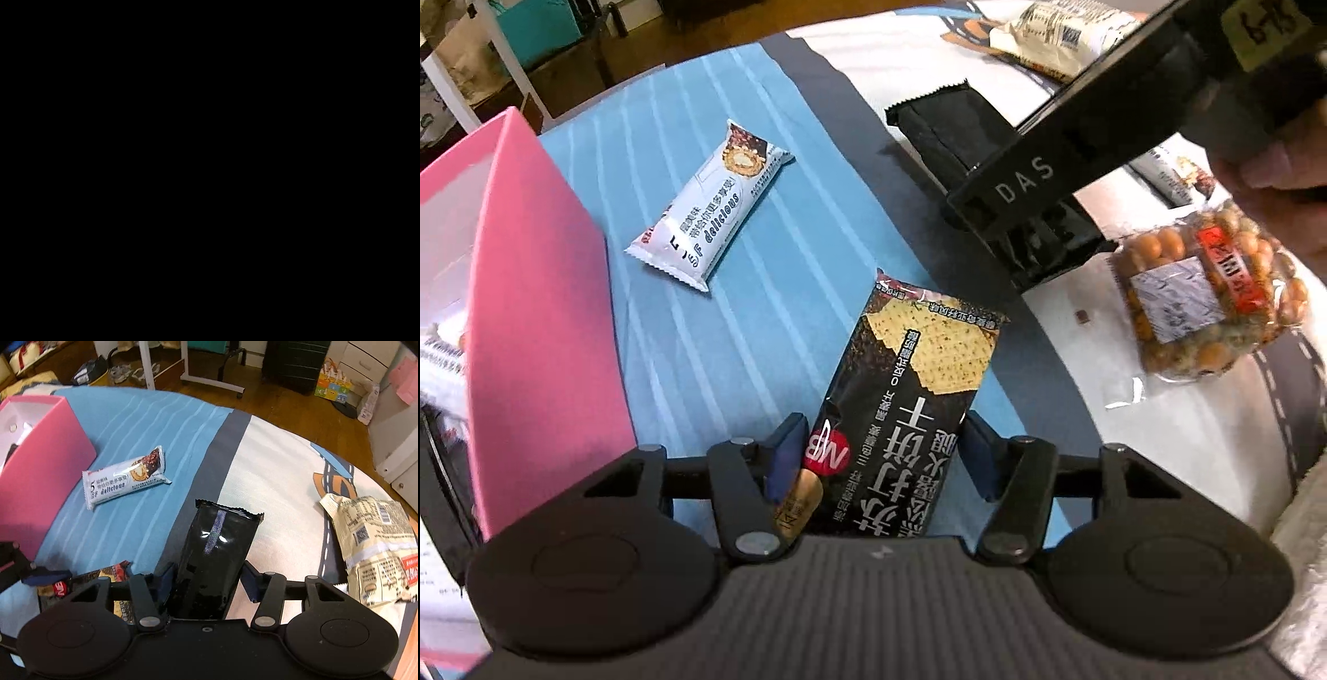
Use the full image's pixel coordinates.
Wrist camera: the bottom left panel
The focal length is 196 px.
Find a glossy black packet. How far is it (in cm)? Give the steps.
Location: (214, 550)
Edges: (180, 554), (240, 571)
Size in the image = √((240 − 180)² + (571 − 554)²) = 62 px
Actual size ≈ 4.4 cm
Distance from the camera = focal length × actual size ÷ size in the image = 196 × 4.4 ÷ 62 = 13.9 cm
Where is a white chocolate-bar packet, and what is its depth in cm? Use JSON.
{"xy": [123, 478], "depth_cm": 18.8}
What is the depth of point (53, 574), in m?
0.140
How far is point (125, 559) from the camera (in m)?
0.179
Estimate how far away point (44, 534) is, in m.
0.185
